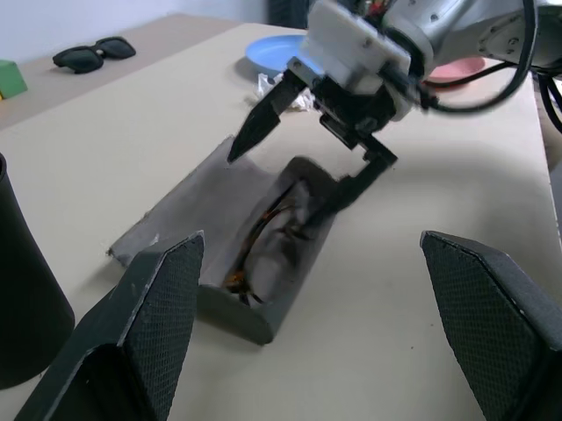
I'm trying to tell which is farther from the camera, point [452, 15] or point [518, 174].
point [518, 174]

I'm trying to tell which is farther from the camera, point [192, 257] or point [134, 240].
point [134, 240]

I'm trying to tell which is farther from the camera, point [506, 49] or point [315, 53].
point [506, 49]

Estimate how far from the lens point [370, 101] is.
228 millimeters

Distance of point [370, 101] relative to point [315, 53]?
47 millimeters

